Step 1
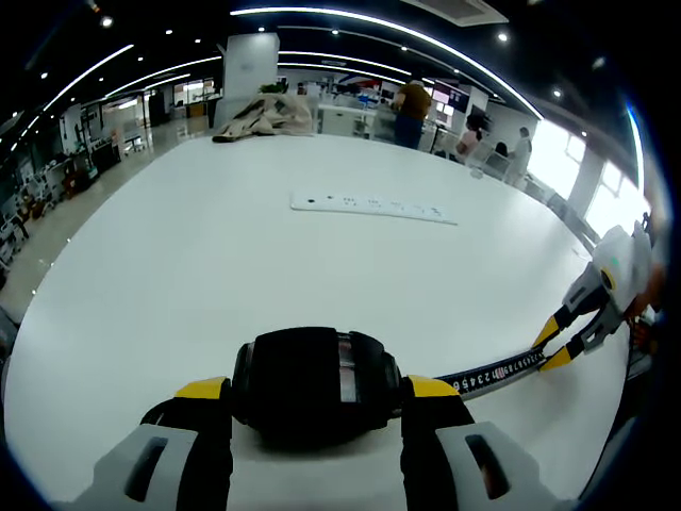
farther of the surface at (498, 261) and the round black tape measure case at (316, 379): The surface at (498, 261).
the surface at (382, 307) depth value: 20.8 cm.
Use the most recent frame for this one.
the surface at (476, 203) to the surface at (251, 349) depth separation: 38.9 cm.
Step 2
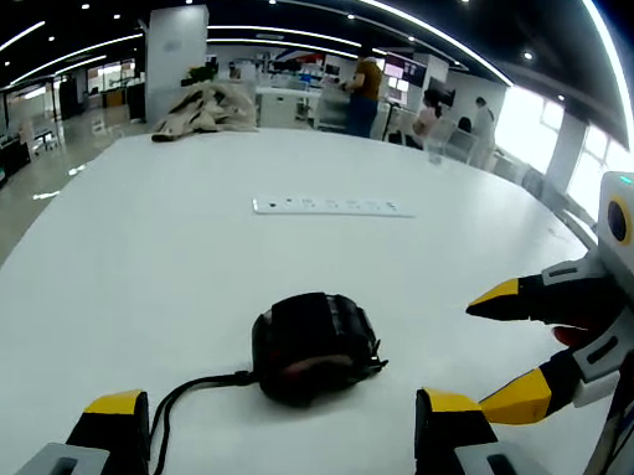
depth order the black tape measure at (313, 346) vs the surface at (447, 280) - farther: The surface at (447, 280).
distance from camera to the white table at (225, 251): 31.2 cm.
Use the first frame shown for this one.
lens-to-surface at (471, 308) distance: 21.9 cm.
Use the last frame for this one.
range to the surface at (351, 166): 66.5 cm.
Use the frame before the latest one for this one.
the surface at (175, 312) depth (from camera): 17.2 cm.
